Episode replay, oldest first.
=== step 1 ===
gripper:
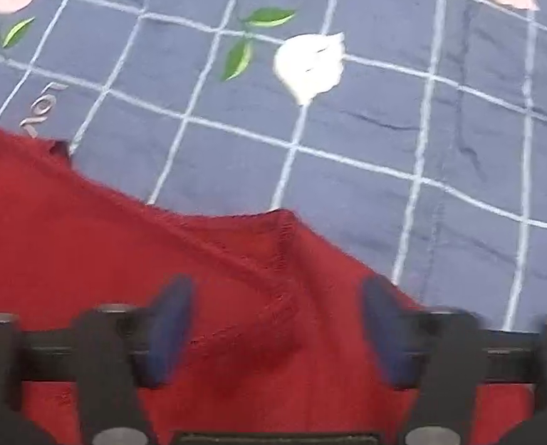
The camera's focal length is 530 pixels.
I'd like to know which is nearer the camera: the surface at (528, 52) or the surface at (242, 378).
the surface at (242, 378)
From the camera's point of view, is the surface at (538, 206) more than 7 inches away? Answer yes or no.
yes
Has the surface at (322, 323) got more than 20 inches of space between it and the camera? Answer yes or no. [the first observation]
no
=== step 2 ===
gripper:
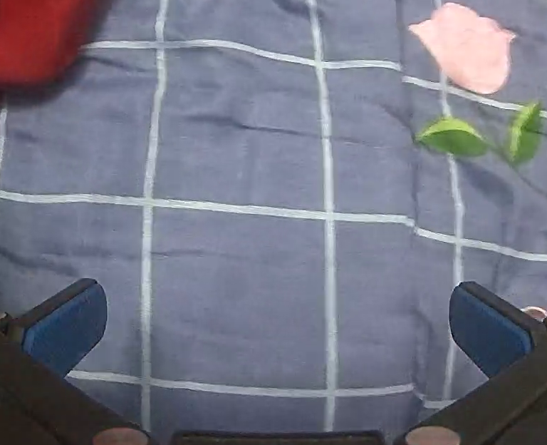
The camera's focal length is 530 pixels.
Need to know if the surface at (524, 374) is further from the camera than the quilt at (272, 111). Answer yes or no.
no
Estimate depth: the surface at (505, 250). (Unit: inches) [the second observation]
8.6 inches
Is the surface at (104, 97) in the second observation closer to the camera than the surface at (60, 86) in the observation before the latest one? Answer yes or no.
yes
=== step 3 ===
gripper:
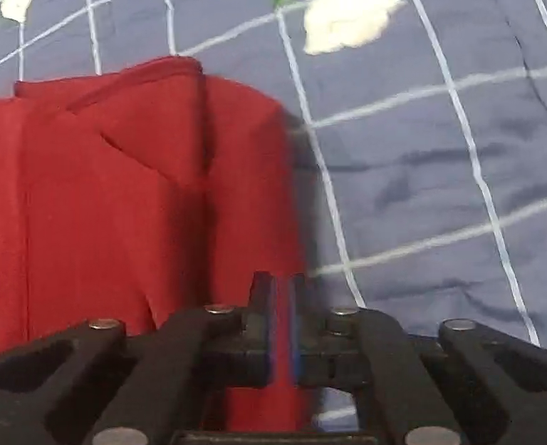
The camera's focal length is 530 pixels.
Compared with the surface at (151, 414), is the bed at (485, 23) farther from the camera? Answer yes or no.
yes
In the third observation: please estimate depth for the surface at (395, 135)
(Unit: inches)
9.4 inches
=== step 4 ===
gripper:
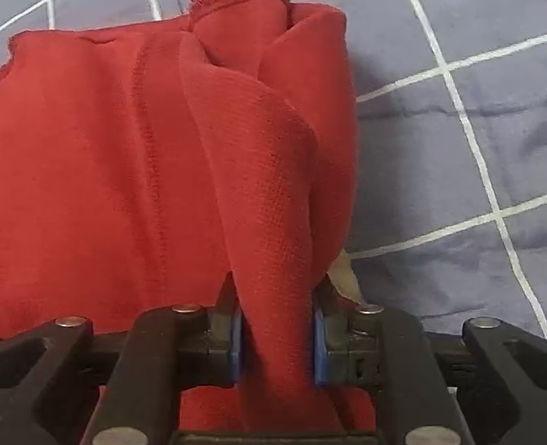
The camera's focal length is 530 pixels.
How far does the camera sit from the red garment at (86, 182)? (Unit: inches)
8.7 inches
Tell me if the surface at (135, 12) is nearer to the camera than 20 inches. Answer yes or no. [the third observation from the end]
yes
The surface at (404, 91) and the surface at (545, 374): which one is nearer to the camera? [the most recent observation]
the surface at (545, 374)
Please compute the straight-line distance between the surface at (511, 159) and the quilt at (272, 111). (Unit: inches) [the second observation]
4.3 inches
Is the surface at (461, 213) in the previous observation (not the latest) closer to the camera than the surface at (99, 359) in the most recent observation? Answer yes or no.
no
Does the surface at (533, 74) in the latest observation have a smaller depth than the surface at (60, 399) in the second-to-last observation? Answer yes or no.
no
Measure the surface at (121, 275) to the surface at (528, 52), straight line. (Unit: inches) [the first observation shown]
10.9 inches
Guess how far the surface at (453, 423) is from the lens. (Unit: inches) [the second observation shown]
2.5 inches
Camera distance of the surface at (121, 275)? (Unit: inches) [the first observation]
10.7 inches
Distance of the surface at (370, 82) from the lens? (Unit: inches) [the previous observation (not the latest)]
9.7 inches
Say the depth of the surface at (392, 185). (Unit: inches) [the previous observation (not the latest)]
9.3 inches
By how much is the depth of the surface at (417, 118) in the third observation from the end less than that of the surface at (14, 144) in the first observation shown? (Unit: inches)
3.2 inches
